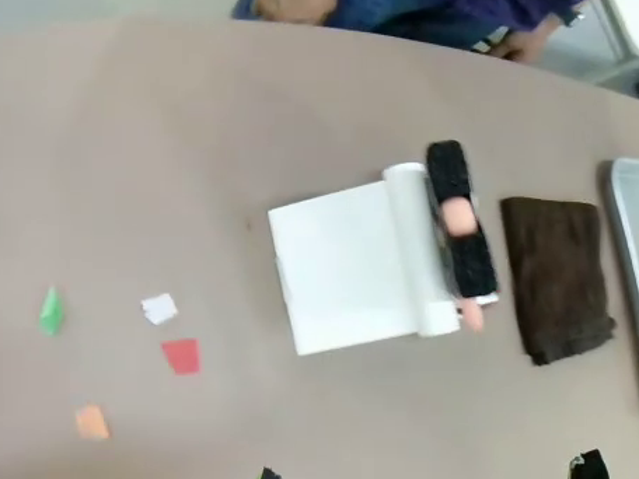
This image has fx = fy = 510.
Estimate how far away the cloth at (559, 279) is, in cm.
54.3
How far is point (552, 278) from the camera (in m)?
0.505
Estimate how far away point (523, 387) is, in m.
0.476
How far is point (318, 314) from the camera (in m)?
0.339
